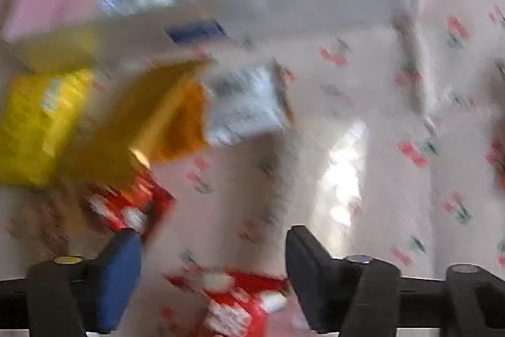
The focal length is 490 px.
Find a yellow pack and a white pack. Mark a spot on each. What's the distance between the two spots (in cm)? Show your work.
Yellow pack: at (36, 127), depth ≈ 28.1 cm
White pack: at (246, 107), depth ≈ 23.8 cm
Gap across the image ≈ 12.3 cm
Depth gap = 28.1 − 23.8 = 4.3 cm
Total distance = √(gap across the image² + depth gap²) = √(12.3² + 4.3²) = 13.0 cm
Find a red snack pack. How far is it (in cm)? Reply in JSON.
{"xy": [223, 315], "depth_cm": 17.2}
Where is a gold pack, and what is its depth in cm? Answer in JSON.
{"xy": [147, 119], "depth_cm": 23.4}
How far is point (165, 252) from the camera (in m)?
0.233
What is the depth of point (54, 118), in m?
0.282
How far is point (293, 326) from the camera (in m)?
0.196
